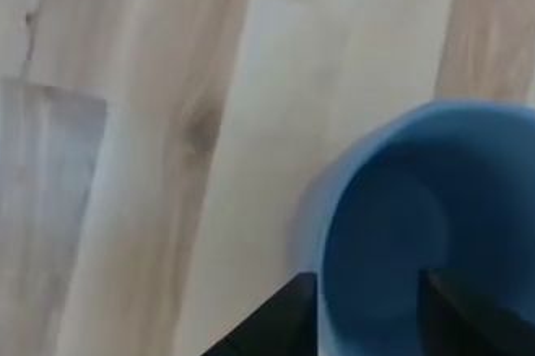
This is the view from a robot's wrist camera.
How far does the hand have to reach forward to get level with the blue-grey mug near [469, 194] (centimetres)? About 10.5 centimetres, forward only.
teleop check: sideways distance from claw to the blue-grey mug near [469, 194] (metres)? Probably 0.051 metres to the right.
